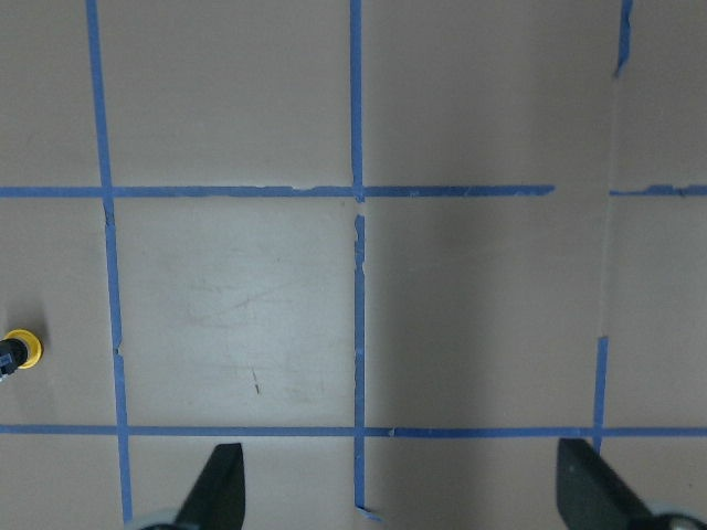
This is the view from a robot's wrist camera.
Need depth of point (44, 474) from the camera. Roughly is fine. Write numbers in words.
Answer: Fifty-two centimetres
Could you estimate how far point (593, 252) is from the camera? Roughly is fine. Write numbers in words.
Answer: Fifty-one centimetres
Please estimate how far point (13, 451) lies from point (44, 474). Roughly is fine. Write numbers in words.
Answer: Four centimetres
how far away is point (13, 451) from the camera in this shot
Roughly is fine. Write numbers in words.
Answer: Fifty-two centimetres
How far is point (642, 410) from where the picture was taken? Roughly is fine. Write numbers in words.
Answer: Fifty-three centimetres
